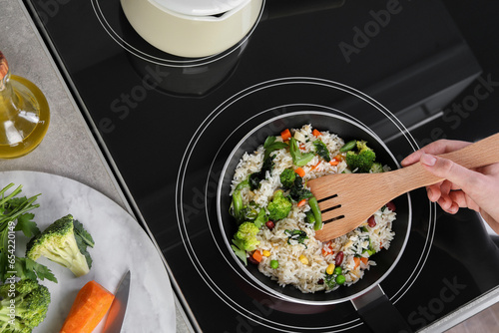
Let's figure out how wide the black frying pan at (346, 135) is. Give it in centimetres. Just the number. 23.3
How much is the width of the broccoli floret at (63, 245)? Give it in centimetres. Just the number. 6.7
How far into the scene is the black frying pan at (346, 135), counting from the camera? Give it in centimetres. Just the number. 95.9
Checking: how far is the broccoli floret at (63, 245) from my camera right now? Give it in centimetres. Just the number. 83.8
